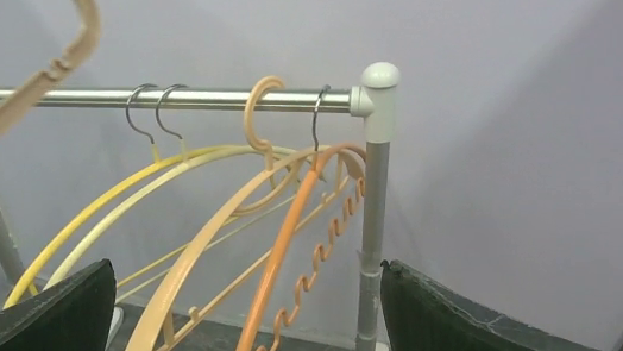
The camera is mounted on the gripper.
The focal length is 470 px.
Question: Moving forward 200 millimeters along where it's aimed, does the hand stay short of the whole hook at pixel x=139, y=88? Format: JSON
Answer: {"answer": true}

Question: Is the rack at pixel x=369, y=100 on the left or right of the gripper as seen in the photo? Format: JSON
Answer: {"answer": "right"}

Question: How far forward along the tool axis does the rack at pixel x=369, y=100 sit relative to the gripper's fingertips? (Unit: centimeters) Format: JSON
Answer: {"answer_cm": 22.7}

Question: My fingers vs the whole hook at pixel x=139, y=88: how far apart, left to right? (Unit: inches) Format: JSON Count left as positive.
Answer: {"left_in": 4.0}

